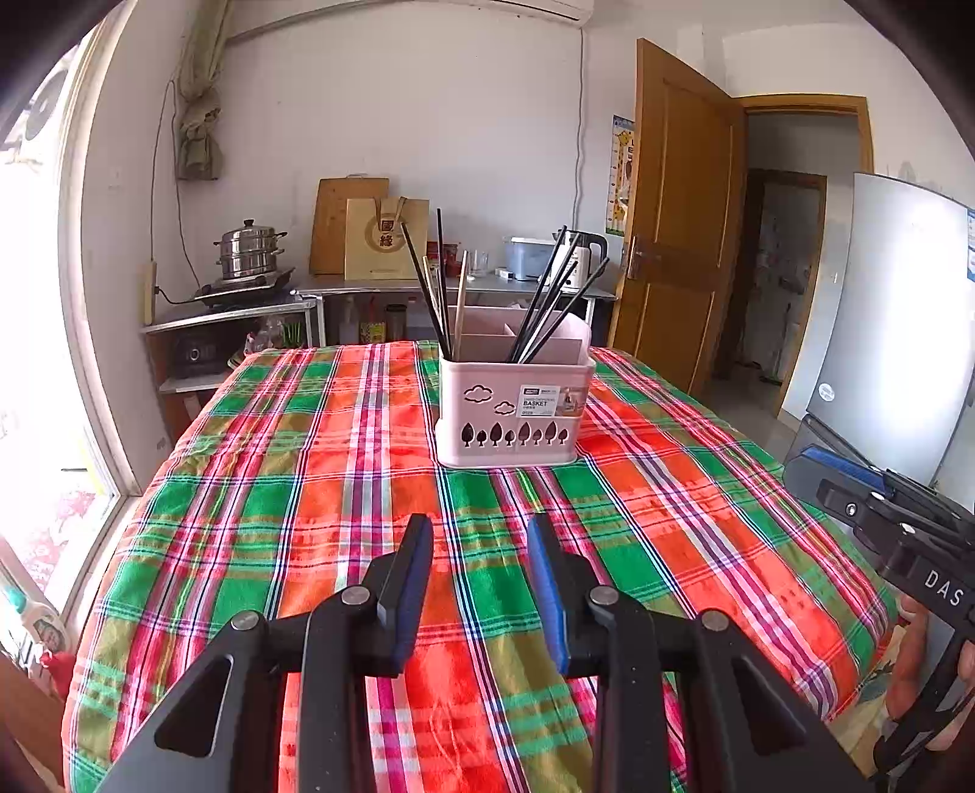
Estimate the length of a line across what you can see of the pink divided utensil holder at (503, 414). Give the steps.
Actual size ≈ 14.1 cm
Edges: (439, 384), (587, 395)
Size in the image = √((587 - 439)² + (395 - 384)²) = 148 px
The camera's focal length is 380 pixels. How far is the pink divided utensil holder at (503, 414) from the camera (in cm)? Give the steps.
Depth = focal length · actual size / size in the image = 380 · 14.1 / 148 = 36.2 cm
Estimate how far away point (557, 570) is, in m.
0.088
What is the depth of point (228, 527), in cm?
25.7
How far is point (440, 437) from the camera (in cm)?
38.0
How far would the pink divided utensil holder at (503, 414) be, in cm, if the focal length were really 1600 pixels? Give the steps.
Depth = focal length · actual size / size in the image = 1600 · 14.1 / 148 = 152.4 cm
